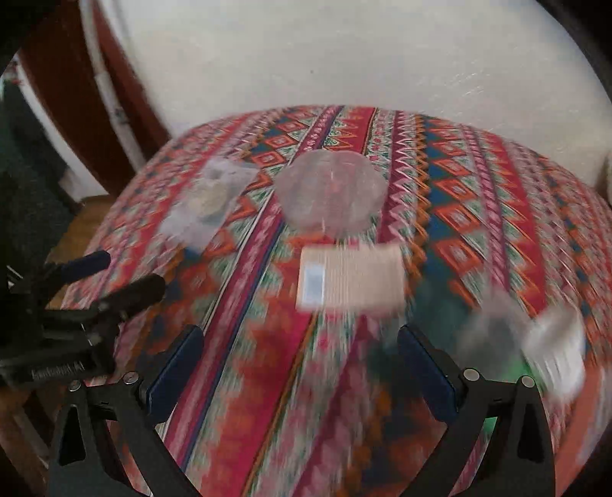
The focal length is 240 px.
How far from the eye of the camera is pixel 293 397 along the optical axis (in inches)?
5.04

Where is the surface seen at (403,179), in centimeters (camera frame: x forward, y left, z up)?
(21.3, -10.2, 8.1)

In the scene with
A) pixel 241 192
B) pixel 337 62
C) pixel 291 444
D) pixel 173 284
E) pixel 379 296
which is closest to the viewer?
pixel 291 444

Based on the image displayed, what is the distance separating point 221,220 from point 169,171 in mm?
212

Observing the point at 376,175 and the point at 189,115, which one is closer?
the point at 376,175

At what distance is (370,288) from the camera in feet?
0.518

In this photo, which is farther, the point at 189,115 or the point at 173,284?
the point at 189,115

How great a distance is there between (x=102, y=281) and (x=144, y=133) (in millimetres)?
583

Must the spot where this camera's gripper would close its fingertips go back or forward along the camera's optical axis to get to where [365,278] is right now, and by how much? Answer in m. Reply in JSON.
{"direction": "forward", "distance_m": 0.033}

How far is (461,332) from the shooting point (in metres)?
0.130

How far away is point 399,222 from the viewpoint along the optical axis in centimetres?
18.6

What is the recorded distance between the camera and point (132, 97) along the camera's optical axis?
441mm

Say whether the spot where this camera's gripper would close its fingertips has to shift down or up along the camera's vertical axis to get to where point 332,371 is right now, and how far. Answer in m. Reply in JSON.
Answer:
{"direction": "down", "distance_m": 0.032}

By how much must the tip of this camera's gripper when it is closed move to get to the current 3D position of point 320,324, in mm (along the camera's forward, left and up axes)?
(22, -11, -6)

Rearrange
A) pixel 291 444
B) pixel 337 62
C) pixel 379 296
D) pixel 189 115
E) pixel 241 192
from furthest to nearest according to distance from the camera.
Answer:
pixel 189 115, pixel 337 62, pixel 241 192, pixel 379 296, pixel 291 444

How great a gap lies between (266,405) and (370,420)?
65 millimetres

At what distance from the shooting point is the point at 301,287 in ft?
0.553

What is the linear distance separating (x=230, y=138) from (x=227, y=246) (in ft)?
0.772

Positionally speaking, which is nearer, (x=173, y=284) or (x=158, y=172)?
(x=173, y=284)

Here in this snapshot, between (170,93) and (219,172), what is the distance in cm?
45.7

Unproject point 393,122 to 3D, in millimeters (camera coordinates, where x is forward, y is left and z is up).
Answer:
(281, -131, 197)

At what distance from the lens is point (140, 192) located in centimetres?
32.9

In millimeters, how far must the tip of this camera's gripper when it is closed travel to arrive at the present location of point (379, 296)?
58

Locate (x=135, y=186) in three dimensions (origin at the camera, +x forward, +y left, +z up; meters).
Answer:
(0.351, 0.317, 0.140)

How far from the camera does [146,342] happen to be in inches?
6.58

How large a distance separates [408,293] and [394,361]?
1.92 inches

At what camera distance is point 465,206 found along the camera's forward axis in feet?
0.603
